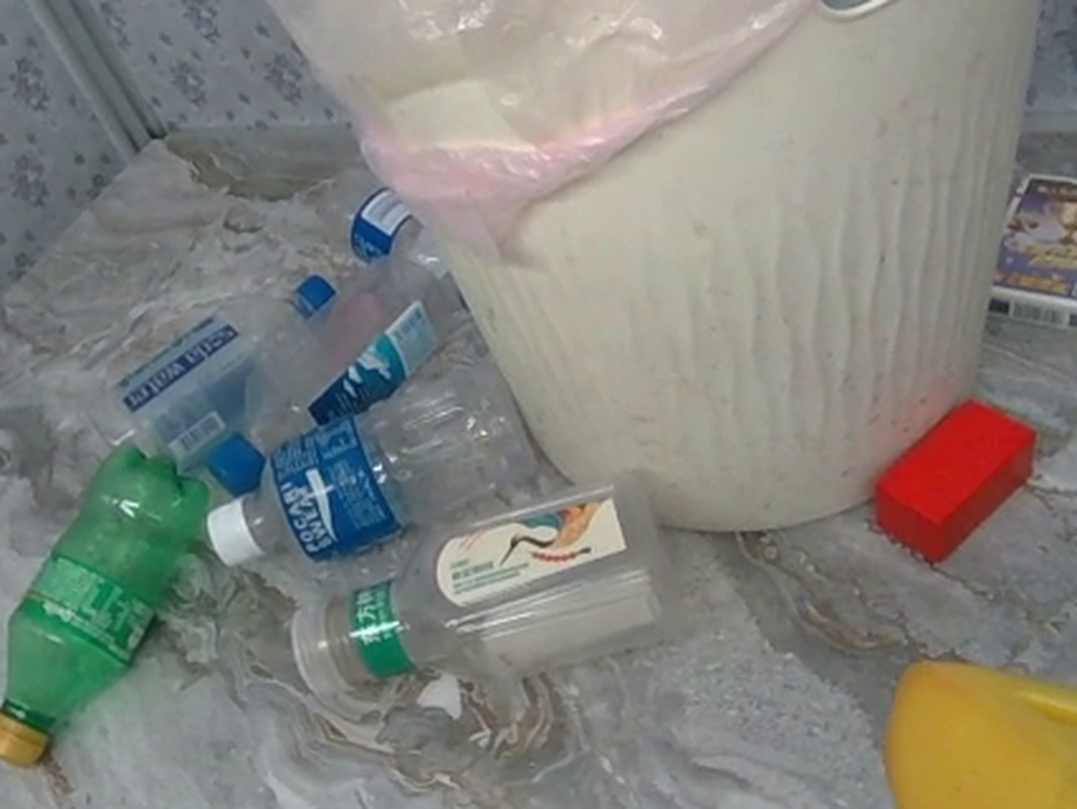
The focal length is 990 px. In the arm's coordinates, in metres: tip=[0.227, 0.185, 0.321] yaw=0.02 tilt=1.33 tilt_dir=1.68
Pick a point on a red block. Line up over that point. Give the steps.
Red block: pixel (954, 476)
Where the gripper would land: below the image
Gap right in the image ≈ 0.138 m
Gap up in the image ≈ 0.213 m
Image right, in the arm's axes = (cos(yaw), sin(yaw)) = (cos(0.02), sin(0.02)) = (1.000, 0.020)
Image up, in the arm's axes = (-sin(yaw), cos(yaw)) = (-0.020, 1.000)
Move = gap right × image right + gap up × image up = 0.138 × (1.000, 0.020) + 0.213 × (-0.020, 1.000) = (0.134, 0.216) m
Goal = tip + move = (0.227, 0.185) + (0.134, 0.216) = (0.361, 0.401) m
Length of the move = √(0.134² + 0.216²) = 0.254 m
Lined up to begin with (within 0.02 m)? 0.254 ≥ 0.02, so no
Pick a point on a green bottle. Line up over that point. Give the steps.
Green bottle: pixel (99, 587)
Where the gripper would land: below the image
Gap right in the image ≈ -0.239 m
Gap up in the image ≈ 0.243 m
Image right, in the arm's axes = (cos(yaw), sin(yaw)) = (cos(0.02), sin(0.02)) = (1.000, 0.020)
Image up, in the arm's axes = (-sin(yaw), cos(yaw)) = (-0.020, 1.000)
Move = gap right × image right + gap up × image up = -0.239 × (1.000, 0.020) + 0.243 × (-0.020, 1.000) = (-0.244, 0.238) m
Goal = tip + move = (0.227, 0.185) + (-0.244, 0.238) = (-0.017, 0.423) m
Length of the move = √((-0.244)² + 0.238²) = 0.341 m
Lined up to begin with (within 0.02 m)? 0.341 ≥ 0.02, so no
